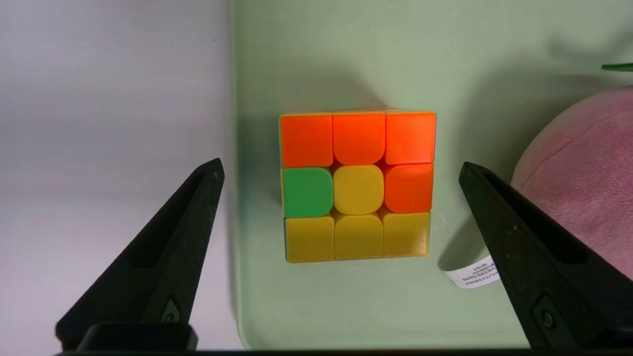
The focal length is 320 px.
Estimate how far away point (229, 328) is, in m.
0.191
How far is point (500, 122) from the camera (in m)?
0.172
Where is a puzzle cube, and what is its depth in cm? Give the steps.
Location: (358, 190)
Edges: (282, 188), (432, 182)
Span in the image = √((432 − 282)² + (188 − 182)²) = 150 px
Real span ≈ 5.6 cm
Depth = focal length × real span / span in the image = 320 × 5.6 / 150 = 11.9 cm
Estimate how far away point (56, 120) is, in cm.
16.0
